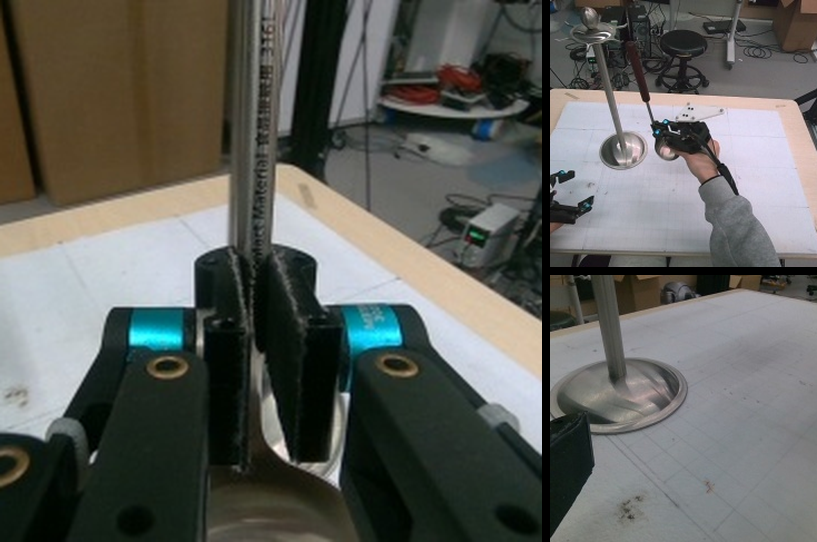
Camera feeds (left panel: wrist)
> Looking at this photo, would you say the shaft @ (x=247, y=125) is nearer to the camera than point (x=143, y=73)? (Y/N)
Y.
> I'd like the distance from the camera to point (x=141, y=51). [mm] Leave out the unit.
1628
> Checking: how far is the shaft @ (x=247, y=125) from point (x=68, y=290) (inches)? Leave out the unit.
14.0
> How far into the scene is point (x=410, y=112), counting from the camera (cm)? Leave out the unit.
293.8
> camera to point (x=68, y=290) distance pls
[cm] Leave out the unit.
40.3
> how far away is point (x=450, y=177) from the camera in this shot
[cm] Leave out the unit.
231.9
